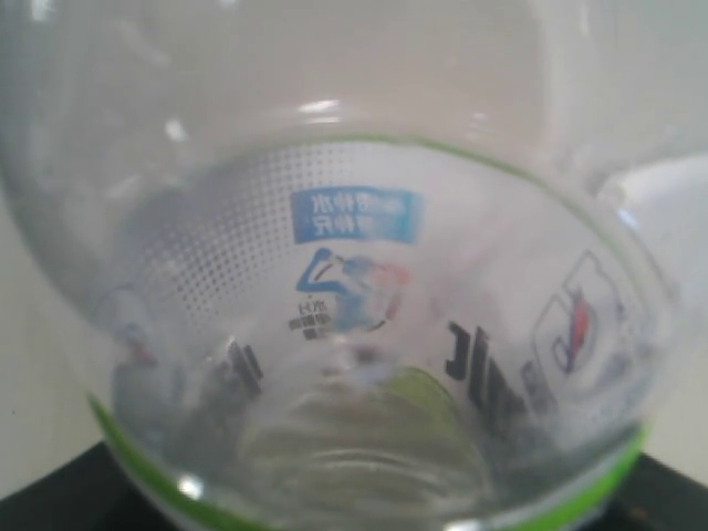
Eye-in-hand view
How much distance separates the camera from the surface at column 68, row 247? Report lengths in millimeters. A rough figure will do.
266 millimeters
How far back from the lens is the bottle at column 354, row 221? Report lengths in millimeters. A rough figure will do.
287 millimeters
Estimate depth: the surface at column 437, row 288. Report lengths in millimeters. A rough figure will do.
258 millimeters
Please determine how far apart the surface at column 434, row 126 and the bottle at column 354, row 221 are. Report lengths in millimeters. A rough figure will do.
104 millimeters
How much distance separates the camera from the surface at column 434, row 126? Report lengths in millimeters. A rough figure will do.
351 millimeters
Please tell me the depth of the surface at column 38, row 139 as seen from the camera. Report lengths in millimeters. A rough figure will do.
307 millimeters
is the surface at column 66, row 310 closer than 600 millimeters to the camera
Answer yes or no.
yes
